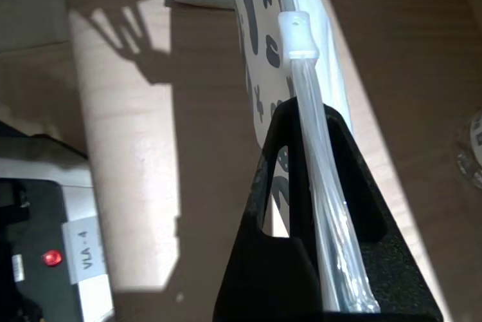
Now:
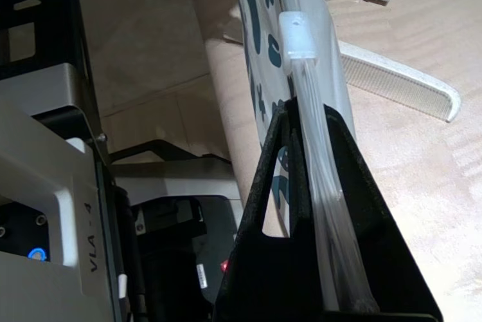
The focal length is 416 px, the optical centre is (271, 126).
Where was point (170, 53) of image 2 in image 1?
[2, 12]
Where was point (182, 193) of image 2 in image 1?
[3, 175]
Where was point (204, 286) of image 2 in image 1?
[20, 280]
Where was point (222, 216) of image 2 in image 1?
[49, 203]
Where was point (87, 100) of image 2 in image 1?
out of view
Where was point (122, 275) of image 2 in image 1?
out of view
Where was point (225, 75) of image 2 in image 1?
[91, 63]
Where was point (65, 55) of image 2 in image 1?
out of view
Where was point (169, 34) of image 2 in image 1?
out of view
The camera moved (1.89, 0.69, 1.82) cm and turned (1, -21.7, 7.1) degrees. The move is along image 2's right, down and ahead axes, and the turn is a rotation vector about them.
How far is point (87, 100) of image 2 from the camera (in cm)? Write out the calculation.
Same point in image 1: out of view, so can't triangulate
Depth ≈ 42.3 cm
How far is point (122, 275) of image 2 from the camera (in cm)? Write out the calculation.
Same point in image 1: out of view, so can't triangulate
Depth ≈ 35.8 cm
